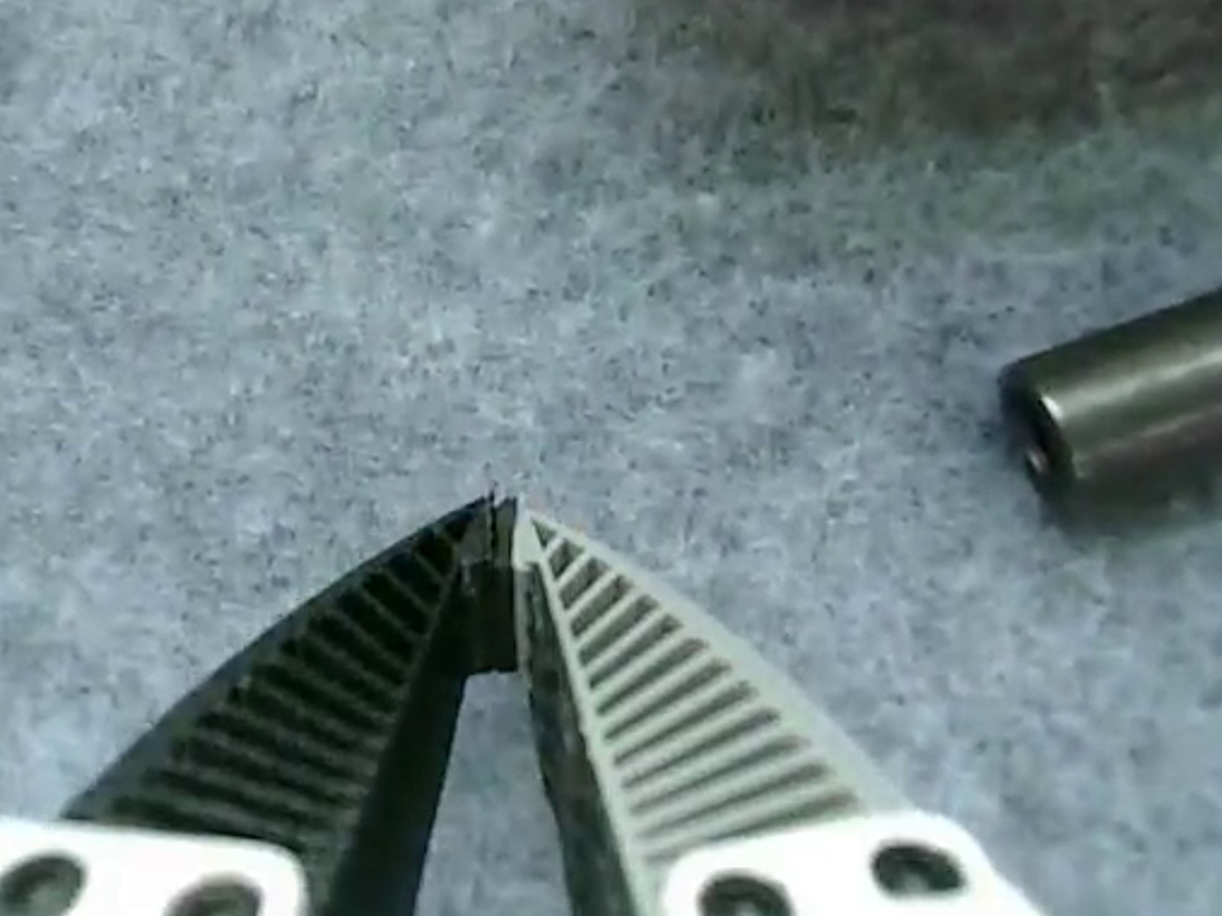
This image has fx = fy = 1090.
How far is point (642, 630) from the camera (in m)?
0.10
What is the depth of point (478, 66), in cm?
13.8
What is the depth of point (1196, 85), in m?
0.12
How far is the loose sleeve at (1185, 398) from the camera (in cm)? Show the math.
Physical size: about 1.7 cm
Edges: (1154, 312), (1212, 473)
Size in the image = sqrt((1212 - 1154)^2 + (473 - 312)^2) = 171 px
Depth = focal length * physical size / size in the image = 1090 * 1.7 / 171 = 10.8 cm
